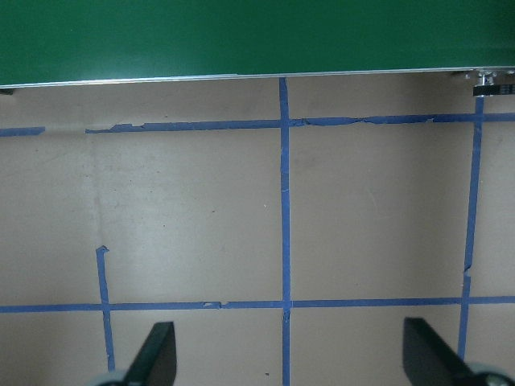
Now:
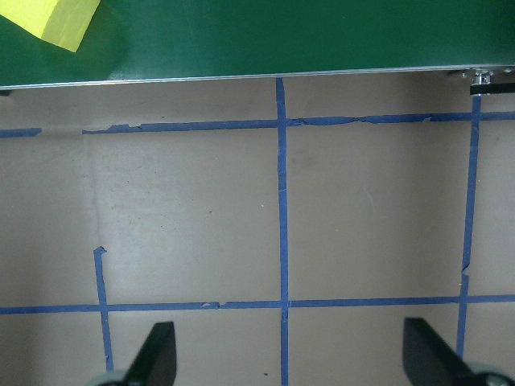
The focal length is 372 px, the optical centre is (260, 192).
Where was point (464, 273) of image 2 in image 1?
[466, 273]
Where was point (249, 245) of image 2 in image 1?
[252, 245]
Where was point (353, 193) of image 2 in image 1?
[356, 193]
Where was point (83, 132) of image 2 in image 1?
[86, 131]
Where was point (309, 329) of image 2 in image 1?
[311, 329]
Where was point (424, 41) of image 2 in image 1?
[428, 42]
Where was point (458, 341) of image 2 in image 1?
[459, 341]
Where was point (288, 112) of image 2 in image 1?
[291, 112]
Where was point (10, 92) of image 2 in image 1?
[14, 91]
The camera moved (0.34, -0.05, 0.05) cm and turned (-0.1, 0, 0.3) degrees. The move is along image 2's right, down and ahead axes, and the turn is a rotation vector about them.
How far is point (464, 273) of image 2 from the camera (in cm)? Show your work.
Match in image 1: (466, 273)
Lens distortion: small
Corrected for the turn = (466, 273) rotated by (0.1, 0, -0.3) degrees = (466, 271)
Shift in x = 466 - 464 = 2 px, too small to triangulate
Depth by eye ~ 49.6 cm
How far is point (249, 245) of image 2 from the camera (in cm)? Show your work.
Match in image 1: (252, 245)
Lens distortion: small
Corrected for the turn = (252, 245) rotated by (0.1, 0, -0.3) degrees = (252, 244)
Shift in x = 252 - 249 = 3 px, too small to triangulate
Depth by eye ~ 49.4 cm
